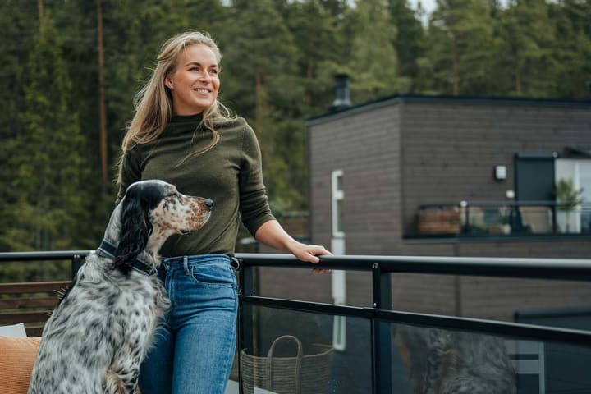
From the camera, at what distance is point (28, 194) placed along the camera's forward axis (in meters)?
28.9

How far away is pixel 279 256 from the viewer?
3.17 m

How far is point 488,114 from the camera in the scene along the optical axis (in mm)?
17297

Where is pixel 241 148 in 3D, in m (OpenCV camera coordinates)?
(-0.18, -0.16, 2.62)

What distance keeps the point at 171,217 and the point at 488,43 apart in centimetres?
4216

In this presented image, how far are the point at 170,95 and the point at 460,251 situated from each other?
43.7 ft

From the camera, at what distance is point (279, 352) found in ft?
10.8

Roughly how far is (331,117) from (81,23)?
16549mm

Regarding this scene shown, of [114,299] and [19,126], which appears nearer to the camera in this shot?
[114,299]

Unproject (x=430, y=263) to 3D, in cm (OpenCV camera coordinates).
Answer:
(42, 21, 247)

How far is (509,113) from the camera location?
17531 mm

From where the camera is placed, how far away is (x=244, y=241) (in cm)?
1952

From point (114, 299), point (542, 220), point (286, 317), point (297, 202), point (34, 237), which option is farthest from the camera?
point (297, 202)

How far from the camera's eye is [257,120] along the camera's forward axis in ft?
119

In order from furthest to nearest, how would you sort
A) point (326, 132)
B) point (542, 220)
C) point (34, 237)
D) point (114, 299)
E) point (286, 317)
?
point (34, 237)
point (326, 132)
point (542, 220)
point (286, 317)
point (114, 299)

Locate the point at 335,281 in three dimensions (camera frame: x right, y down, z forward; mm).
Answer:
(953, 2033, 18938)

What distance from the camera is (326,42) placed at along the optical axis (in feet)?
139

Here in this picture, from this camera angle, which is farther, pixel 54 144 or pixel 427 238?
pixel 54 144

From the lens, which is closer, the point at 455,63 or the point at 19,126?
the point at 19,126

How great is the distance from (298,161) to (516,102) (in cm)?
2215

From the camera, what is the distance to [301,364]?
10.4 feet

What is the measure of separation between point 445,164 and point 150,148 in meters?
15.0

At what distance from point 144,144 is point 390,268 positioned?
3.03ft
